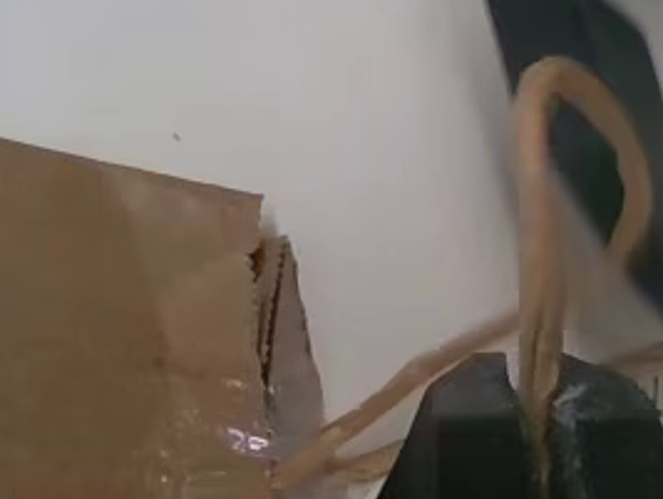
Between point <85, 480> and point <60, 356>, how far is it in meters? A rough figure will do.
Answer: 0.02 m.
Would point <78, 430> be more than 0.057 m from the camera in this shot? Reply YES or NO.
Answer: YES.
Please identify which of point <403, 485> and point <85, 480> is nearest the camera.
Answer: Point <403, 485>.
